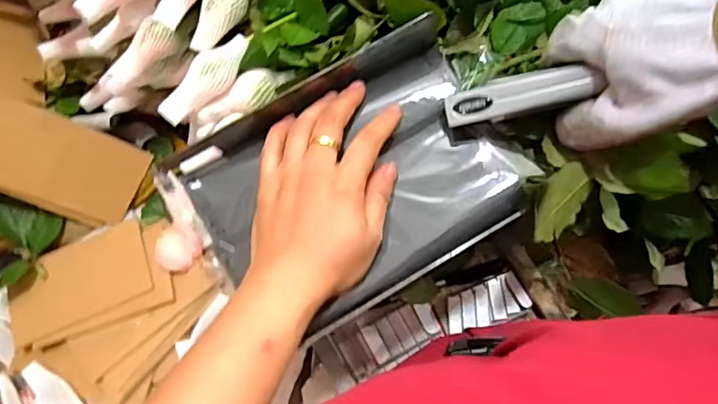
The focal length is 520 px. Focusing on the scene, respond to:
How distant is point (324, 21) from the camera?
0.388 meters

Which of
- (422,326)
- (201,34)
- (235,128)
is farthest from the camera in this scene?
(422,326)

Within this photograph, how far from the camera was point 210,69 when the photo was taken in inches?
15.38

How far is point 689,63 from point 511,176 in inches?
4.95

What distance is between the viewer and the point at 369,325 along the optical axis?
0.503 meters

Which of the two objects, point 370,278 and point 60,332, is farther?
point 60,332

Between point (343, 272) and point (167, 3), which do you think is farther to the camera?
point (167, 3)

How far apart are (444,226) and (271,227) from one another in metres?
0.123

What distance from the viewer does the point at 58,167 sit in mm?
514

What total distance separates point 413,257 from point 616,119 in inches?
6.26

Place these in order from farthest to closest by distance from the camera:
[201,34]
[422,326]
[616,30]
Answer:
[422,326], [201,34], [616,30]

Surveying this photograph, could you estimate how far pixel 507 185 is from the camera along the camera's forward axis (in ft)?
1.176

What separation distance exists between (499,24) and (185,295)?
0.376m

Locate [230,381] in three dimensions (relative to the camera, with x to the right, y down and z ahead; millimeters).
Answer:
(-70, 98, 287)

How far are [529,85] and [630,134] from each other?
69mm

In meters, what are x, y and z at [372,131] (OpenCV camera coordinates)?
(0.009, -0.047, 0.345)

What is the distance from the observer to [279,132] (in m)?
0.365

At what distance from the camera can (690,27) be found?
0.857ft

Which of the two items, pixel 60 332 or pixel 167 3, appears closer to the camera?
pixel 167 3

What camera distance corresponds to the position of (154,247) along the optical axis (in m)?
0.515

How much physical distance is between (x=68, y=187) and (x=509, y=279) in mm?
441

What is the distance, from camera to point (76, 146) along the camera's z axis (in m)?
0.519

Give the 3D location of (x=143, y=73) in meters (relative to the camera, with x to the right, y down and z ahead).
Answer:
(-0.186, -0.111, 0.454)
